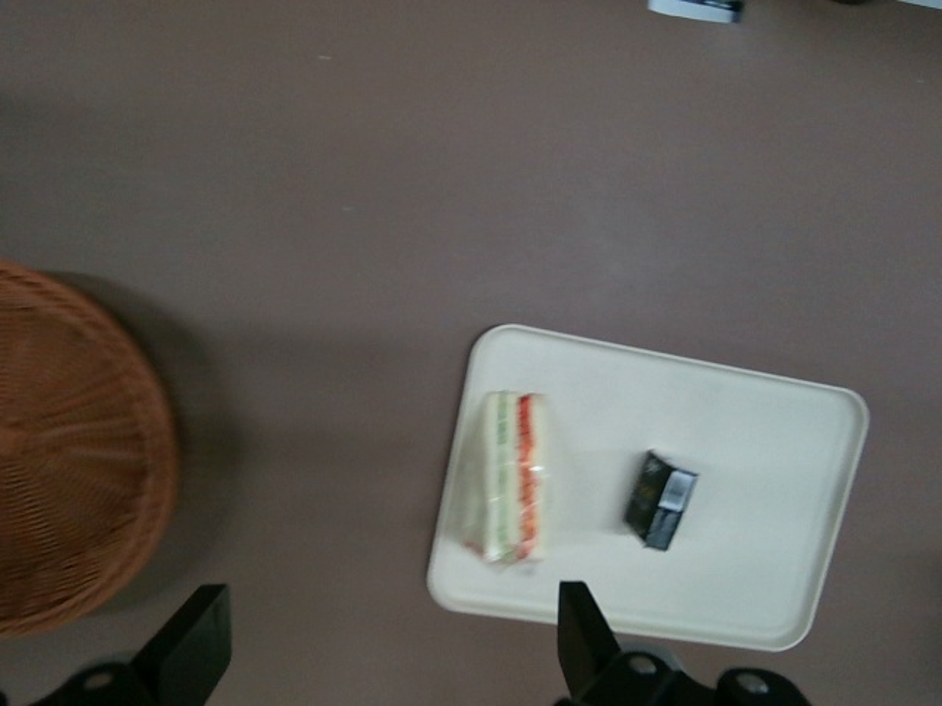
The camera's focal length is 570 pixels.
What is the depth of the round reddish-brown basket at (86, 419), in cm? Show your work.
Physical size ≈ 24.0 cm
Edges: (89, 300), (89, 611)
Apparent size = 611 - 300 = 311 px
Distance = focal length * physical size / apparent size = 570 * 24.0 / 311 = 44.0 cm
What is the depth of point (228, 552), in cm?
50.1
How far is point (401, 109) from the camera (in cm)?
46.6
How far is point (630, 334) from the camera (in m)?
0.505
